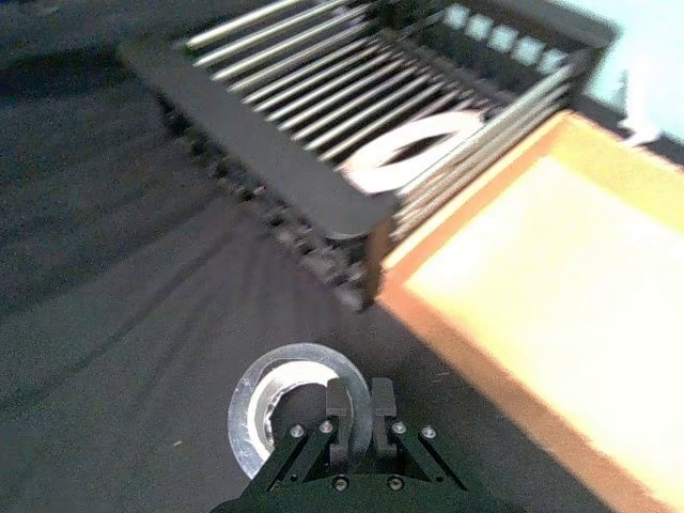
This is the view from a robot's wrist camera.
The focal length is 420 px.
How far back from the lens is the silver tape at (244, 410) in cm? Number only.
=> 18
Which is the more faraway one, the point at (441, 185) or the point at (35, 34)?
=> point at (35, 34)
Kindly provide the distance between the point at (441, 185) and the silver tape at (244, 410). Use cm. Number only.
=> 15
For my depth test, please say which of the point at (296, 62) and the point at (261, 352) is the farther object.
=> point at (296, 62)
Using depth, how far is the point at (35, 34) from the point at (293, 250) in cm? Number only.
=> 39
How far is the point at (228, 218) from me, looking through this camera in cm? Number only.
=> 30
